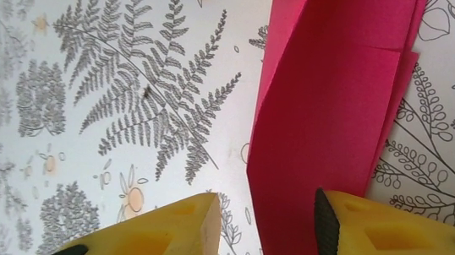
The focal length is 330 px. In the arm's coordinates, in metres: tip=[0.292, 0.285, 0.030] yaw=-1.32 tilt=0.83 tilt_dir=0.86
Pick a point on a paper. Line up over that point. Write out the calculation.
Paper: at (348, 89)
Spot straight below the gripper: (281, 203)
Gap right in the image ≈ 0.022 m
Gap up in the image ≈ 0.034 m
Image right, in the arm's axes = (cos(yaw), sin(yaw)) = (cos(-1.32), sin(-1.32)) = (0.248, -0.969)
Image up, in the arm's axes = (-sin(yaw), cos(yaw)) = (0.969, 0.248)
Move = gap right * image right + gap up * image up = 0.022 * (0.248, -0.969) + 0.034 * (0.969, 0.248) = (0.038, -0.013) m
Target = tip + move = (0.292, 0.285) + (0.038, -0.013) = (0.330, 0.272) m
Length of the move = sqrt(0.038^2 + (-0.013)^2) = 0.040 m
Lined up before moving (within 0.02 m)? 0.040 >= 0.02, so no
